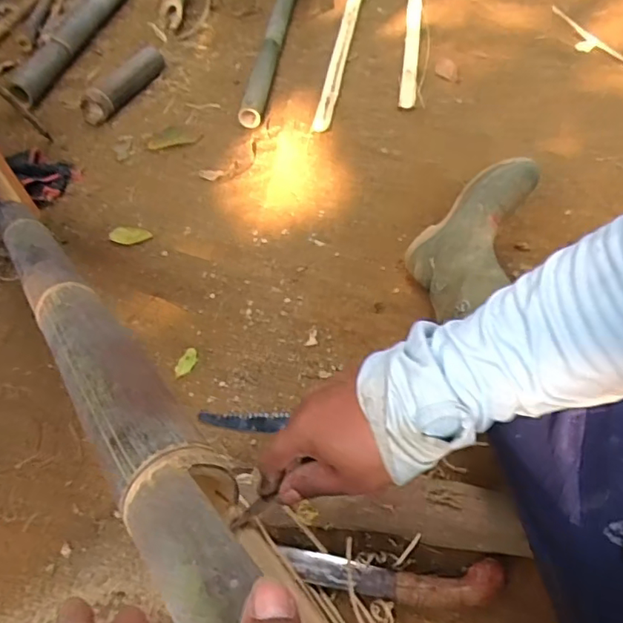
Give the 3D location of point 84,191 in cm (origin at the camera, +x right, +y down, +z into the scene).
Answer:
(-55.9, -29.5, 134.5)

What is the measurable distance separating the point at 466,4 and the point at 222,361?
1.737m

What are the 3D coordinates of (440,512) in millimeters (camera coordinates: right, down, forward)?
(156, 242, 659)

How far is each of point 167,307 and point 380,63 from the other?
1078mm

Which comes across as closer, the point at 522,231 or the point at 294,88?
the point at 522,231

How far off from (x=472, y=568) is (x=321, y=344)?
1.326ft

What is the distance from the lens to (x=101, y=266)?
1133mm

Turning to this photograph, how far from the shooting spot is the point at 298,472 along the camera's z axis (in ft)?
1.238

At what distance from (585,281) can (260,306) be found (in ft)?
2.392

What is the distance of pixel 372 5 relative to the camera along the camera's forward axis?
1.991 meters

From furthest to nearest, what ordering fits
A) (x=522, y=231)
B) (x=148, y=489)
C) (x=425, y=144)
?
(x=425, y=144), (x=522, y=231), (x=148, y=489)

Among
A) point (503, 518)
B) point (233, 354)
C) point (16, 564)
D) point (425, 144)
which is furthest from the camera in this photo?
point (425, 144)

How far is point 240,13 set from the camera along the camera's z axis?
6.636ft

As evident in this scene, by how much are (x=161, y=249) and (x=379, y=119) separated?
658mm

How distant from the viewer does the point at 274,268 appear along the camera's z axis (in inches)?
41.96

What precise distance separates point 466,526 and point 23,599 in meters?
0.574

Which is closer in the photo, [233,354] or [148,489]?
[148,489]

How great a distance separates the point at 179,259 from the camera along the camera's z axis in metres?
1.124

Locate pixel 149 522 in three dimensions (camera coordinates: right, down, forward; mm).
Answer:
(-102, 133, 345)

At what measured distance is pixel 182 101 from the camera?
5.235 feet

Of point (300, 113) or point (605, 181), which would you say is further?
point (300, 113)

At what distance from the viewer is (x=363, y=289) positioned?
3.290 feet

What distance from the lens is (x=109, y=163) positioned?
55.73 inches
